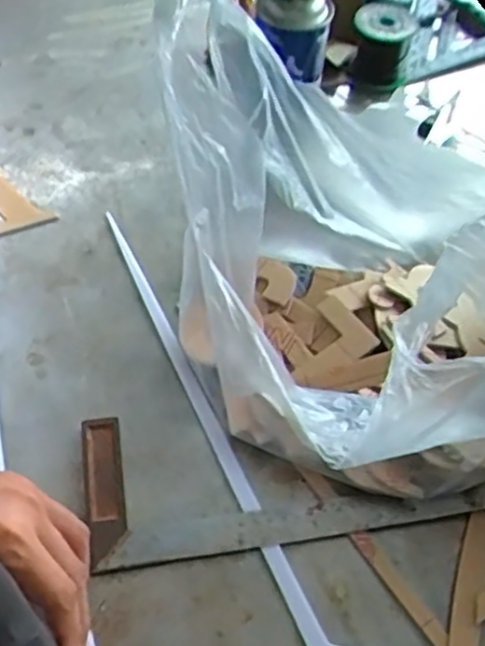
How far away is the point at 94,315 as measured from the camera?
0.584 m

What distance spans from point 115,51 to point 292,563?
642 mm

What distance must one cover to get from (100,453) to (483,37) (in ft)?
2.616

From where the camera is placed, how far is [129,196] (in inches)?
25.84

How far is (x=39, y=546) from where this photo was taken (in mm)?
367

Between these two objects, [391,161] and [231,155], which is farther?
[391,161]

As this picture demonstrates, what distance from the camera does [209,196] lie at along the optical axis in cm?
41.4

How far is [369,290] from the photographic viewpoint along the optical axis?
56.9 cm

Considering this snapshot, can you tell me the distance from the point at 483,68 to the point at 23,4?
587 millimetres

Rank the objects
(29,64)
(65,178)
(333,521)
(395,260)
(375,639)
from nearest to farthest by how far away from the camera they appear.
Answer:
1. (375,639)
2. (333,521)
3. (395,260)
4. (65,178)
5. (29,64)

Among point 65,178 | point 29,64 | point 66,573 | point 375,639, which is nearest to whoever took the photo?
point 66,573

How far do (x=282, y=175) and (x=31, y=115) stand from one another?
0.380 meters

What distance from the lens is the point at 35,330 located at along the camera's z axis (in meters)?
0.566

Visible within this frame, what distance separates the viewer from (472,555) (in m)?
0.465

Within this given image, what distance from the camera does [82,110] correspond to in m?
0.738

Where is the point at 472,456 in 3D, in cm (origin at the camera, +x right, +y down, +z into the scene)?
(16.0, 9.3, 47.2)

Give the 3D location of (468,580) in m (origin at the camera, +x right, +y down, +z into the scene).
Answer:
(0.152, 0.173, 0.452)

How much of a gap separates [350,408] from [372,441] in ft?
0.186

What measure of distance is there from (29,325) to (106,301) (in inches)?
2.60

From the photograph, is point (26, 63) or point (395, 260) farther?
point (26, 63)

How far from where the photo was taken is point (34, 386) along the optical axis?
0.532 metres

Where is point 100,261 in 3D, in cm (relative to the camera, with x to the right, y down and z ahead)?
(-12.5, -5.4, 61.6)

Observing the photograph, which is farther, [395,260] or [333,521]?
[395,260]
